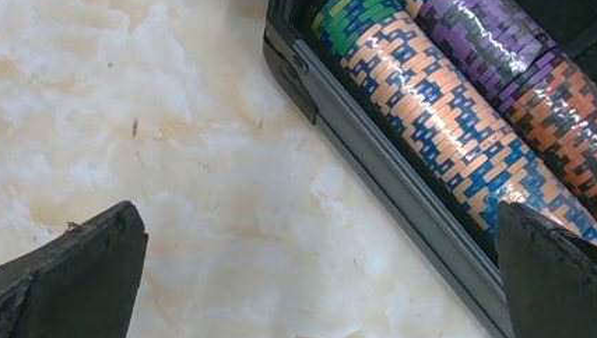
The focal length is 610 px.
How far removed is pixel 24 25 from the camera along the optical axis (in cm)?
28.3

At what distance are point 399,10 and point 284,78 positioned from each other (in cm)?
5.7

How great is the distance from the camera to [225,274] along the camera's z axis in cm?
25.5

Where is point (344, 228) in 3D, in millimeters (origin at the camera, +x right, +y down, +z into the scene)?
(20, 26, 265)

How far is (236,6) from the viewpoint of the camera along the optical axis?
0.967 ft

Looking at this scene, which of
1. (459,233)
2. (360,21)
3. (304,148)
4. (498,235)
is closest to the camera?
(498,235)

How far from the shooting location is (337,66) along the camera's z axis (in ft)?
0.829

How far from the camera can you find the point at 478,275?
0.724ft

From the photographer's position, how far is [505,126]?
0.239 metres

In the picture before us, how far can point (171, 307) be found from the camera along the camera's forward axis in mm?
250

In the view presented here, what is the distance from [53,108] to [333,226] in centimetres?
13.5

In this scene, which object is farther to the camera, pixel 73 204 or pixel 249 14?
pixel 249 14

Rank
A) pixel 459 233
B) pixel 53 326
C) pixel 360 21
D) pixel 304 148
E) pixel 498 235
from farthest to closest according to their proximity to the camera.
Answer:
pixel 304 148
pixel 360 21
pixel 459 233
pixel 498 235
pixel 53 326

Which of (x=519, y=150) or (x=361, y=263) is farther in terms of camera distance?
(x=361, y=263)

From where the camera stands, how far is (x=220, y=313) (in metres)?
0.250

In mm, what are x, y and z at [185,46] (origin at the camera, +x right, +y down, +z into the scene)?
(-53, -58, 286)

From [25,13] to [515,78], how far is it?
22.6 cm

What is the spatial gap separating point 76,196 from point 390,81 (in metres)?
0.141

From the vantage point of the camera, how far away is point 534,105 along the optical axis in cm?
24.7

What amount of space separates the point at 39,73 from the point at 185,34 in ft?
0.223

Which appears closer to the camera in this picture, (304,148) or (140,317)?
(140,317)

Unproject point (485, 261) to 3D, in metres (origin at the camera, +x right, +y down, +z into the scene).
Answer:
(0.067, 0.033, 0.216)
